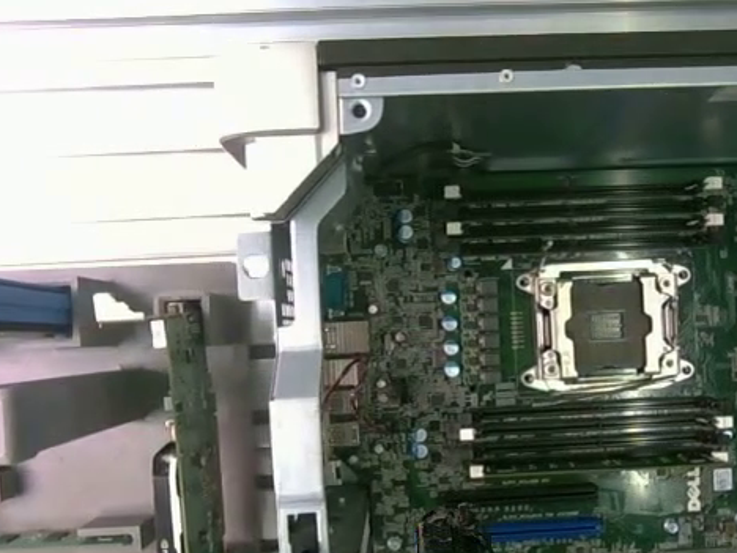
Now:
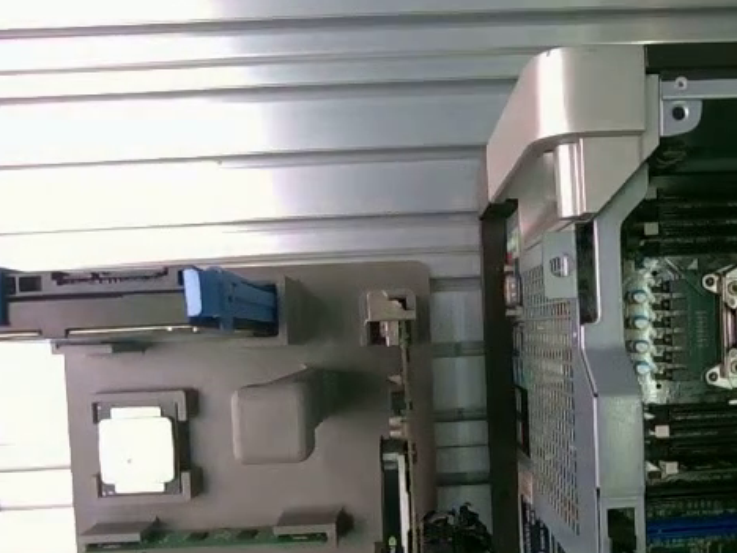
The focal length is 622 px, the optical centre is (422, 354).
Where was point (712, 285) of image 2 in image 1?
[527, 286]
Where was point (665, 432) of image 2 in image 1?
[469, 435]
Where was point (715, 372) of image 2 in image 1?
[531, 374]
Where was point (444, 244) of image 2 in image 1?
hidden
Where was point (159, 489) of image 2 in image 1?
out of view
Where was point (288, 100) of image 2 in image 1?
[104, 100]
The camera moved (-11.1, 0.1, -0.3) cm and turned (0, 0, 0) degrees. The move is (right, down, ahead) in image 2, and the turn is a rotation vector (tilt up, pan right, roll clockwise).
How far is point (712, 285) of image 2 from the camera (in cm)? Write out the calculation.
Same point in image 1: (527, 286)
Lens distortion: small
Without the rotation = (527, 286) rotated by (0, 0, 0) degrees = (527, 286)
Disparity in x = 527 - 712 = -185 px
Pixels from centre = 527 - 422 = 105 px
Depth = (focal length * move right - pixels from centre * move ahead) / disparity = (622 * (-11.1) - 105 * (-0.3)) / (-185) = (-6904.2 - (-31.5)) / (-185) = -6872.7 / (-185) = 37.1 cm
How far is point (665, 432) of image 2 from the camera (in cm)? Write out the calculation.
Same point in image 1: (469, 435)
Lens distortion: small
Without the rotation = (469, 435) rotated by (0, 0, 0) degrees = (469, 435)
Disparity in x = 469 - 665 = -196 px
Pixels from centre = 469 - 422 = 47 px
Depth = (focal length * move right - pixels from centre * move ahead) / disparity = (622 * (-11.1) - 47 * (-0.3)) / (-196) = (-6904.2 - (-14.1)) / (-196) = -6890.1 / (-196) = 35.2 cm
